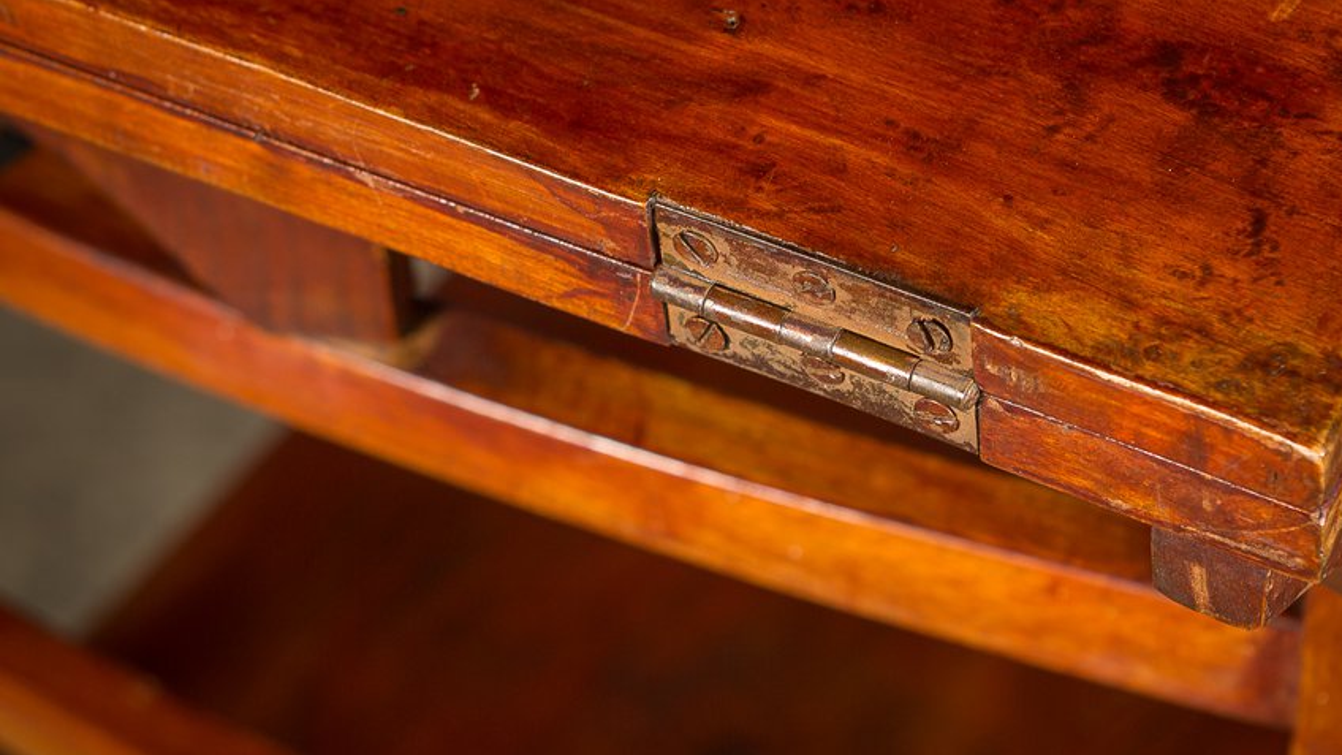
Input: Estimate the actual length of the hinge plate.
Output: It's about 50 mm long.
